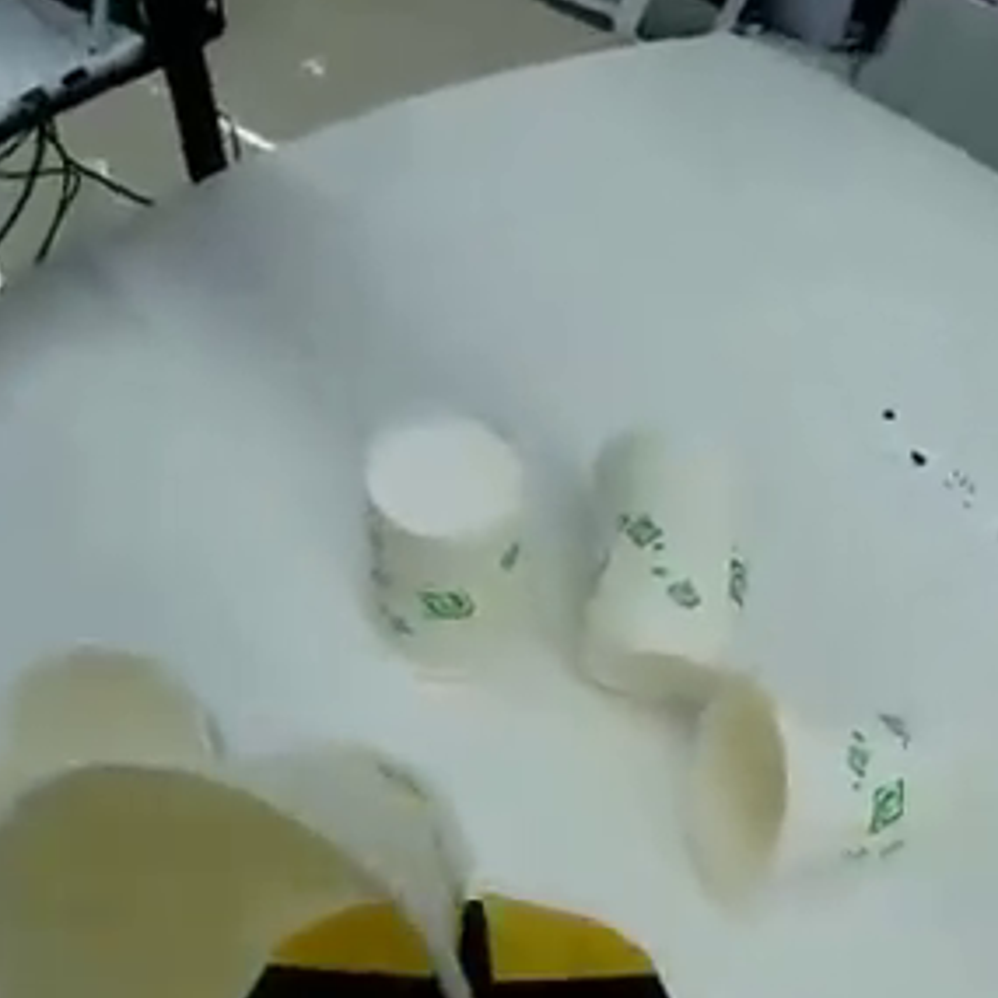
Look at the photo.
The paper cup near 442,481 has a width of 49 millimeters.
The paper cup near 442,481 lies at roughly 235 millimeters from the camera.
